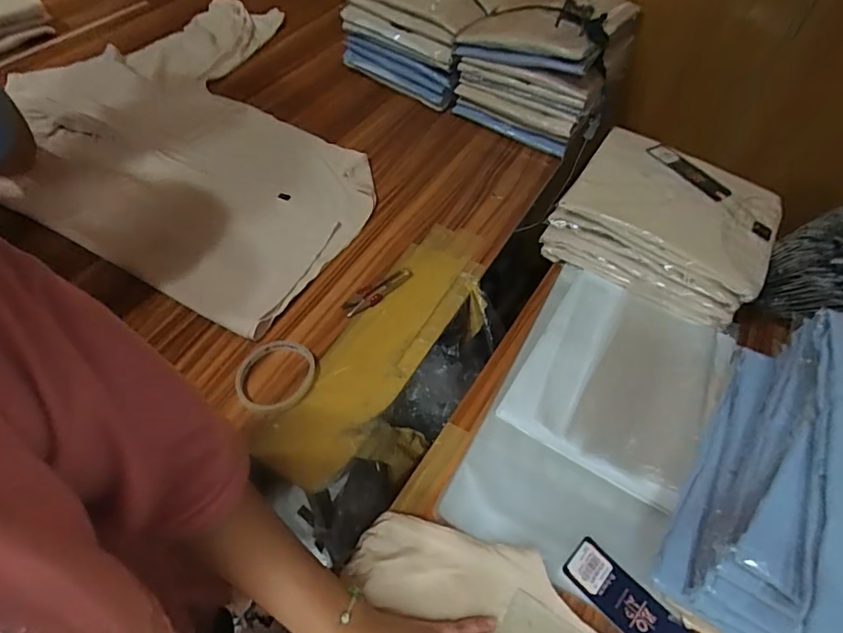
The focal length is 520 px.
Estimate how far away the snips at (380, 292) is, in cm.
66.0
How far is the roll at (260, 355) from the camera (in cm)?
57.5
